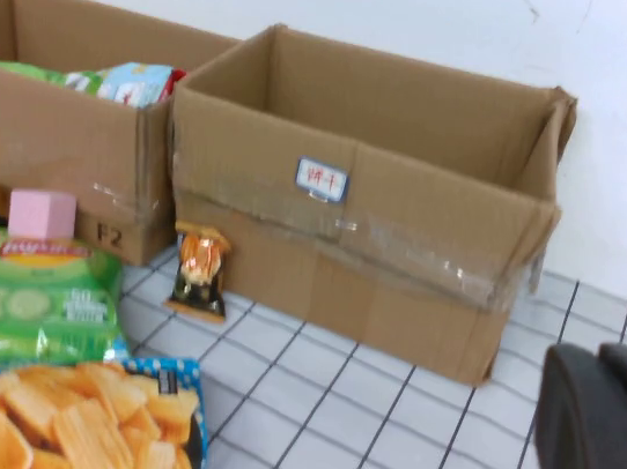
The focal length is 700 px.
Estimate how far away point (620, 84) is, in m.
0.577
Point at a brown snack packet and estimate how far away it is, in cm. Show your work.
Location: (196, 296)
Edge pixels: (194, 315), (206, 228)
Span in the image = √((206 − 194)² + (315 − 228)²) = 88 px
Physical span ≈ 7.3 cm
Depth = focal length × physical span ÷ span in the image = 700 × 7.3 ÷ 88 = 58.1 cm
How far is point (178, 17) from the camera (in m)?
0.715
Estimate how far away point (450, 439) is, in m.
0.511
